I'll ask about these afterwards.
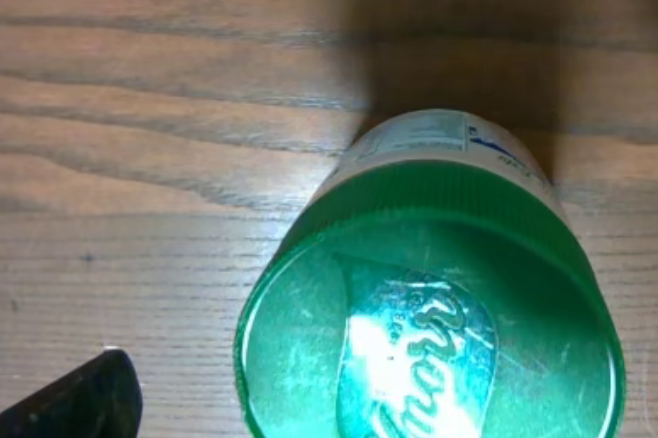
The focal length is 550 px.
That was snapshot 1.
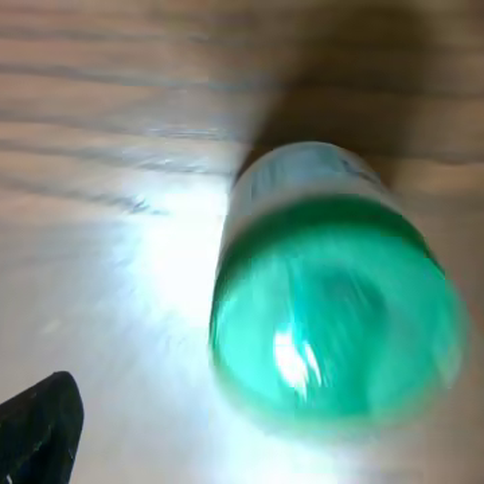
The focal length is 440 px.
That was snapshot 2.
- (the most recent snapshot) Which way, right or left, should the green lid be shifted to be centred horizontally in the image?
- left
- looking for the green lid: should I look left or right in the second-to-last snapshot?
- right
